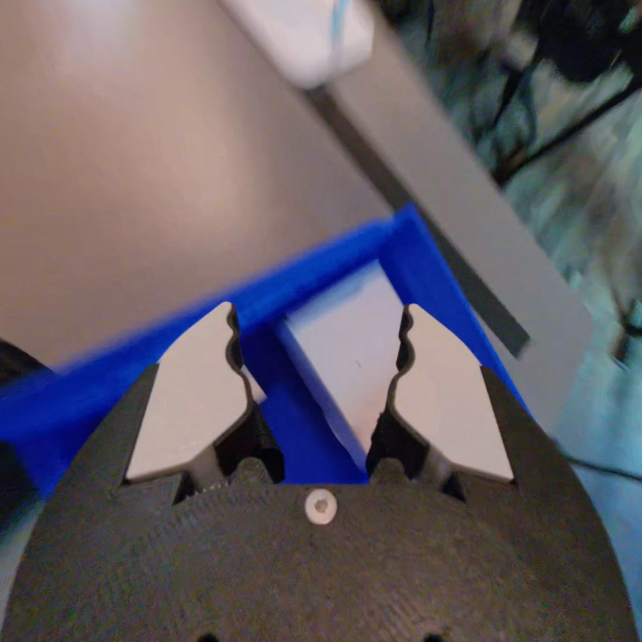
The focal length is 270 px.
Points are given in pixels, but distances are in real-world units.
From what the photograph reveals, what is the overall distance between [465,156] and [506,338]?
27.4 centimetres

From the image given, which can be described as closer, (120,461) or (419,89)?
(120,461)

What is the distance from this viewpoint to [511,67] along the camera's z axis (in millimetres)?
1498

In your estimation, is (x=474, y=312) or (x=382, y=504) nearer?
(x=382, y=504)

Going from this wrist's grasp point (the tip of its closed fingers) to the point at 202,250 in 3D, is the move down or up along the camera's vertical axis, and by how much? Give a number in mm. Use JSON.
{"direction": "up", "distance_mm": 58}

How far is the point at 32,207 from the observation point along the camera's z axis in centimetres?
21.2

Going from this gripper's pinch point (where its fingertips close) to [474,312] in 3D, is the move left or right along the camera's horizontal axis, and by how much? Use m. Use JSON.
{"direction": "right", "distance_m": 0.204}

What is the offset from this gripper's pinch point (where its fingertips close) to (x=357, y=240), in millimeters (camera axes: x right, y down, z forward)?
(26, -50, 49)

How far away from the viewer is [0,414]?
129mm

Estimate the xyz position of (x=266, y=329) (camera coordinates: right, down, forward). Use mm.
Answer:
(-51, 8, 255)

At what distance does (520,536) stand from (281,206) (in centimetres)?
29.8

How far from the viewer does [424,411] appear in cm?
7.3

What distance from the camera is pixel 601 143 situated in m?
2.100

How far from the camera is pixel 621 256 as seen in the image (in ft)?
6.271

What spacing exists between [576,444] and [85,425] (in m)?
2.027

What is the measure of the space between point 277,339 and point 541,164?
237.7 cm

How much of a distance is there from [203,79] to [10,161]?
18.6 centimetres

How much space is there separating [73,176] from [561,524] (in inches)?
13.61

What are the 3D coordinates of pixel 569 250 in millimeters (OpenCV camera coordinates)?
(1586, -446, 1716)

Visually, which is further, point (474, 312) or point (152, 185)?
point (474, 312)

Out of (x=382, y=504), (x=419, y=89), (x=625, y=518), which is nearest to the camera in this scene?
(x=382, y=504)

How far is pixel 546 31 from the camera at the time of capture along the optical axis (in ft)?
3.562

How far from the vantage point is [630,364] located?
1703 mm

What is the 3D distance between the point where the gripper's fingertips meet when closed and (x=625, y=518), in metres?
2.311

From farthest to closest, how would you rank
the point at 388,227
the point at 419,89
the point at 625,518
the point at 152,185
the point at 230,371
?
the point at 625,518 > the point at 419,89 > the point at 152,185 > the point at 388,227 > the point at 230,371

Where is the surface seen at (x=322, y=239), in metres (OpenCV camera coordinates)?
(0.002, -0.090, 0.298)

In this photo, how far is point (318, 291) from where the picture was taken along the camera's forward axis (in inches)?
8.84
